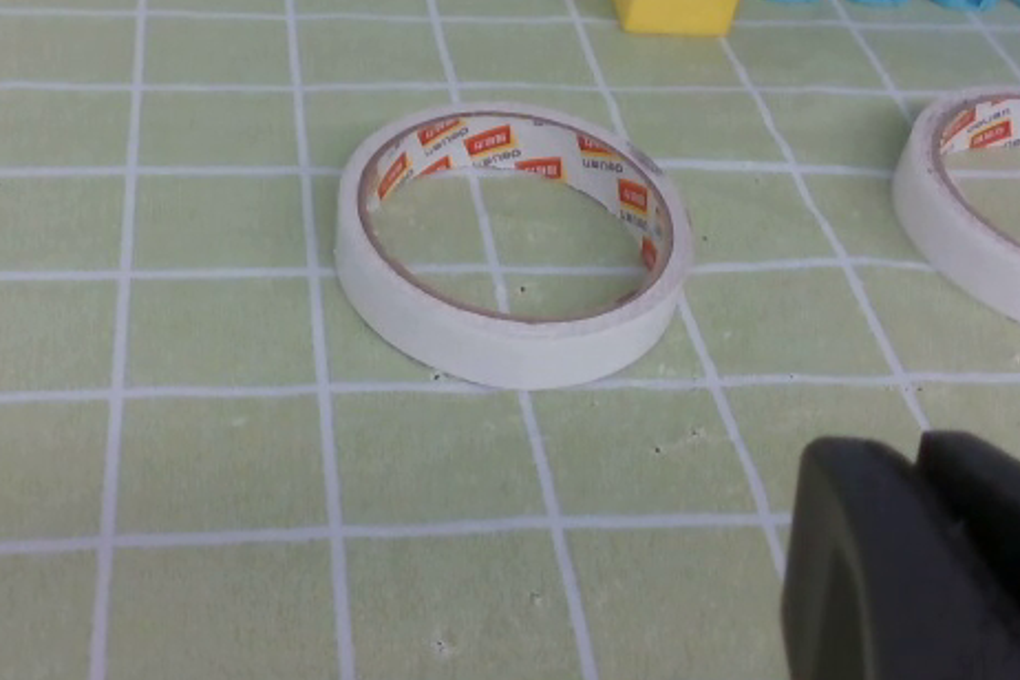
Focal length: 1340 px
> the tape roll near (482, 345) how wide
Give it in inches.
Approximately 3.9 inches
